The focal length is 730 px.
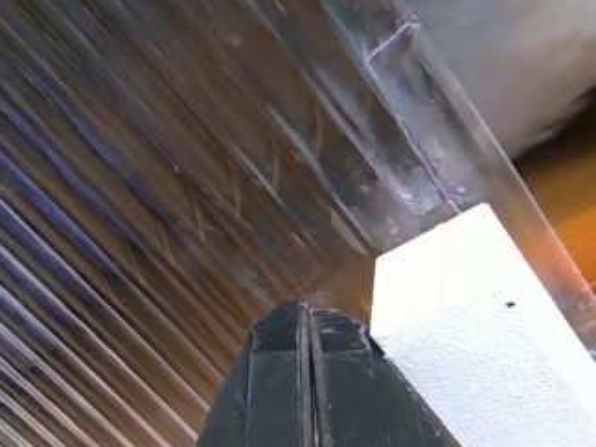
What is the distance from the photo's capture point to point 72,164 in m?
0.149

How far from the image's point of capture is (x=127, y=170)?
0.149 m

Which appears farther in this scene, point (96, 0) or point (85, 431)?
point (85, 431)

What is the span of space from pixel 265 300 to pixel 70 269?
4.6 centimetres

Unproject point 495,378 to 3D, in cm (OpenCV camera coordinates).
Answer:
(2.9, 2.3, 11.0)

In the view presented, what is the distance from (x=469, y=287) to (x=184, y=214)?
0.066 meters

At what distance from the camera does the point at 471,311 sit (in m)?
0.107

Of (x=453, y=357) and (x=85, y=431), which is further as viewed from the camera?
(x=85, y=431)

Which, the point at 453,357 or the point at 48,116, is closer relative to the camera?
the point at 453,357

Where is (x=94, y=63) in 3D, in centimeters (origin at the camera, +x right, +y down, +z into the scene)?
(-4.0, -3.1, 14.0)

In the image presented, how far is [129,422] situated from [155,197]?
62 mm

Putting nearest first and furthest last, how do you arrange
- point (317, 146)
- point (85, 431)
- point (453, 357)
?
1. point (453, 357)
2. point (317, 146)
3. point (85, 431)

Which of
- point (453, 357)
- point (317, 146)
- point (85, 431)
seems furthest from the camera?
point (85, 431)

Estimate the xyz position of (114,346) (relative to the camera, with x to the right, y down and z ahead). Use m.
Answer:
(-0.044, 0.029, 0.167)

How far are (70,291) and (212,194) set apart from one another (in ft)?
0.147

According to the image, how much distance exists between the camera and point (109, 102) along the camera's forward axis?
143mm

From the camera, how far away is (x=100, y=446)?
7.10 inches

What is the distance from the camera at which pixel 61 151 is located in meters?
0.148

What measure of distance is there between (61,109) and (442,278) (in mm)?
83

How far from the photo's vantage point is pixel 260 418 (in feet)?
0.272

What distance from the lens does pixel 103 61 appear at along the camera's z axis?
0.140 m

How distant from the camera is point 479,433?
115 millimetres
